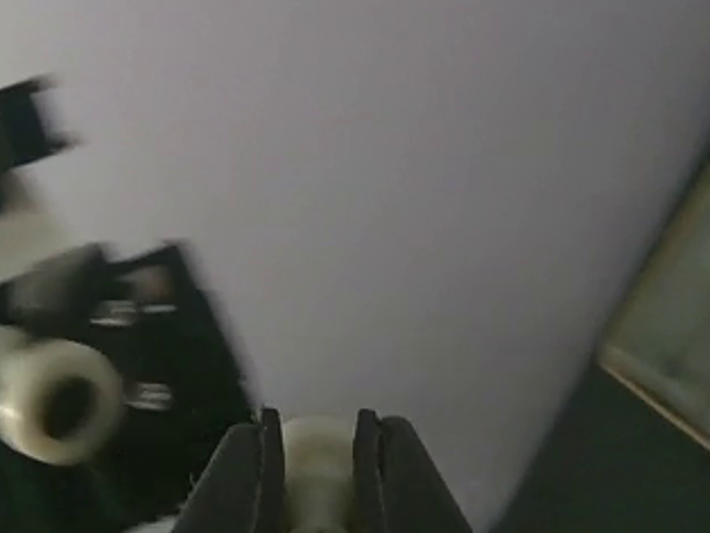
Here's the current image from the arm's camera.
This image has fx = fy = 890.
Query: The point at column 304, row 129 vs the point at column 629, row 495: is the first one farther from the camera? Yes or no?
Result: Yes.
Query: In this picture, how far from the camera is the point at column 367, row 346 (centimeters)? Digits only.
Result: 82
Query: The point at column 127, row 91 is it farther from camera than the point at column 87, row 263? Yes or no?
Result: Yes.
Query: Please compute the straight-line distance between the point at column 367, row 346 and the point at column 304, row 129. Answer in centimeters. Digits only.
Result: 21
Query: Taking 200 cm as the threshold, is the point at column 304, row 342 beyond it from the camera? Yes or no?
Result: No.
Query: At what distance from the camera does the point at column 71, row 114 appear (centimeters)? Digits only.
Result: 74
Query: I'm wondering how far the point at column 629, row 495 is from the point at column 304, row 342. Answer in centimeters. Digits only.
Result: 30
